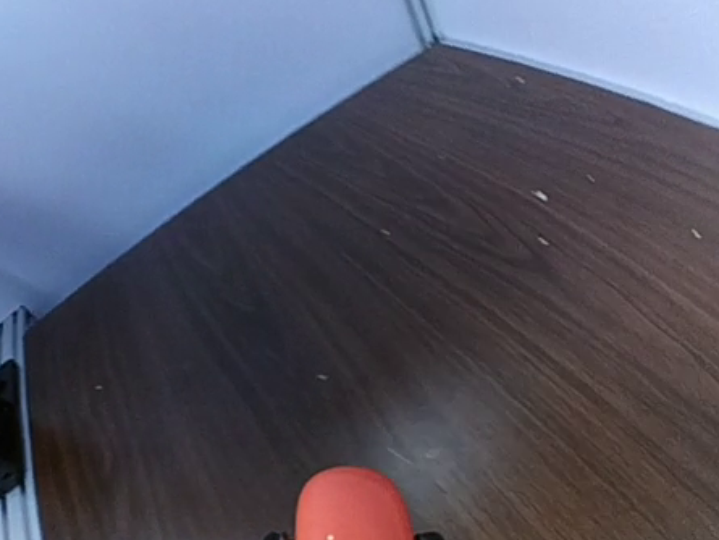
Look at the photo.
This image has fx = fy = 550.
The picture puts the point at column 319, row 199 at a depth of 56.6 centimeters.
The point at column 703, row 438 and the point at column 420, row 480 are 17.3 centimeters apart.
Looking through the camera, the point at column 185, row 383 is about 45.0 centimeters away.
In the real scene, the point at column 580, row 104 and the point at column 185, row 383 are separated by 47.2 centimeters, point to point.
